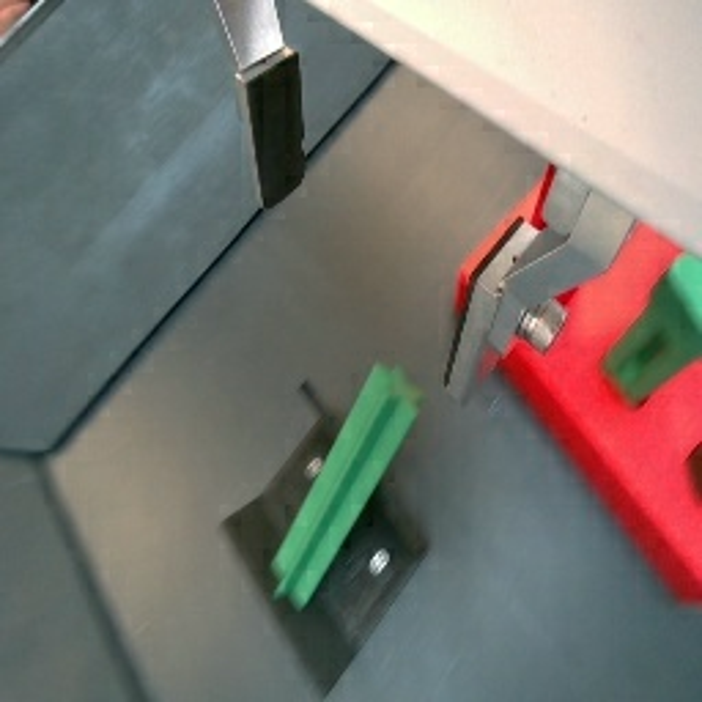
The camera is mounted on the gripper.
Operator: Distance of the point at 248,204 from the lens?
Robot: Roughly 43.1 cm
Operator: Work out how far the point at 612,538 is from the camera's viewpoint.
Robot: Roughly 31.3 cm
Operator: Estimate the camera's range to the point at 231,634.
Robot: Roughly 34.1 cm
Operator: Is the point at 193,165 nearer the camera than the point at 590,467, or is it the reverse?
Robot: The point at 590,467
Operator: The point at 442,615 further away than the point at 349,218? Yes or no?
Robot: No
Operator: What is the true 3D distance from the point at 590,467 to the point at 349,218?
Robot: Roughly 26.4 cm
